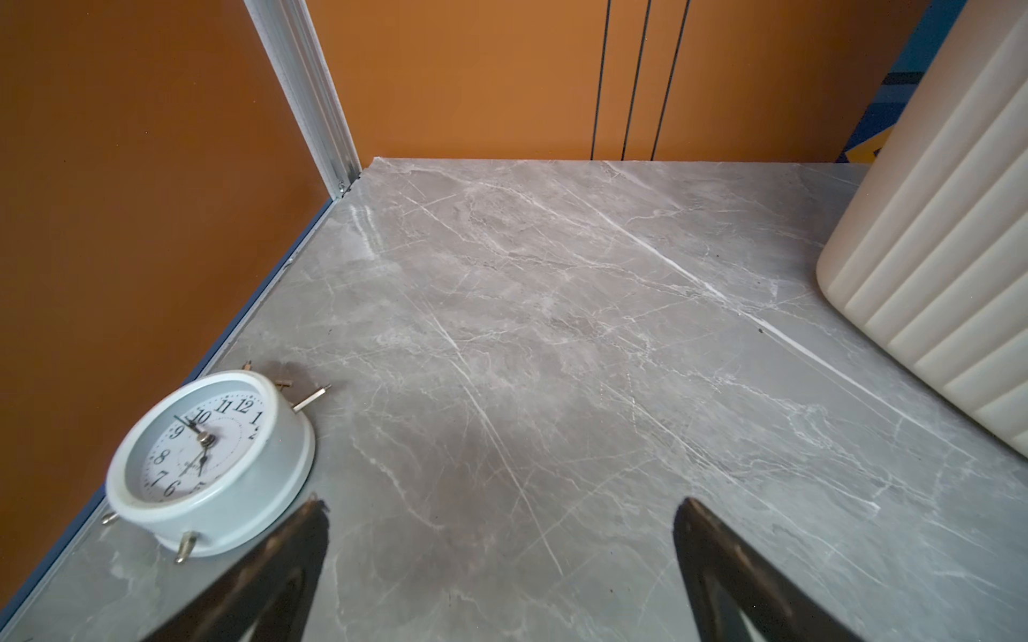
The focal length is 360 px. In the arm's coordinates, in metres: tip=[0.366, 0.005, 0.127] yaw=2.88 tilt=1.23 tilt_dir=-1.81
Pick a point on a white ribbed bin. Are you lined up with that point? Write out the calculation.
White ribbed bin: at (922, 264)
Where the gripper would land, going straight down: (511, 599)
Gap right in the image ≈ 0.243 m
Gap up in the image ≈ 0.132 m
Image right, in the arm's axes = (cos(yaw), sin(yaw)) = (cos(2.88), sin(2.88)) = (-0.966, 0.259)
Image up, in the arm's axes = (-sin(yaw), cos(yaw)) = (-0.259, -0.966)
Move = gap right × image right + gap up × image up = 0.243 × (-0.966, 0.259) + 0.132 × (-0.259, -0.966) = (-0.269, -0.065) m
Target = tip + move = (0.366, 0.005) + (-0.269, -0.065) = (0.097, -0.060) m
Length of the move = √((-0.269)² + (-0.065)²) = 0.277 m
Lined up (within 0.02 m)? 0.277 ≥ 0.02, so no
